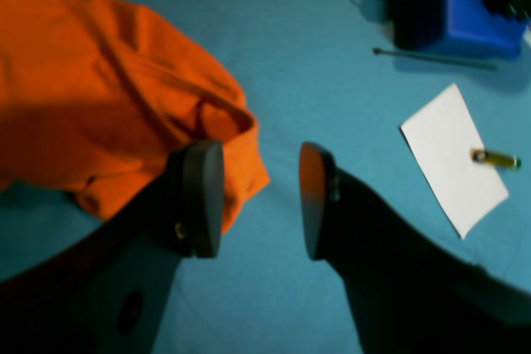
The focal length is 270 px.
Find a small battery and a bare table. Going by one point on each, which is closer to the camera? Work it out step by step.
Small battery: pixel (495, 159), depth ≈ 27.4 cm
Bare table: pixel (319, 85), depth ≈ 23.3 cm
Compare the depths: 23.3 < 27.4
Closer to the camera: bare table
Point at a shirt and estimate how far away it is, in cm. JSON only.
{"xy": [64, 105], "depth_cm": 14.9}
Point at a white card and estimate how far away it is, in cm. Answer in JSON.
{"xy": [453, 155], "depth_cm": 27.3}
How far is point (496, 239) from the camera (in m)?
0.296
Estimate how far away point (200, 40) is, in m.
0.206
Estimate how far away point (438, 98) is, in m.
0.264
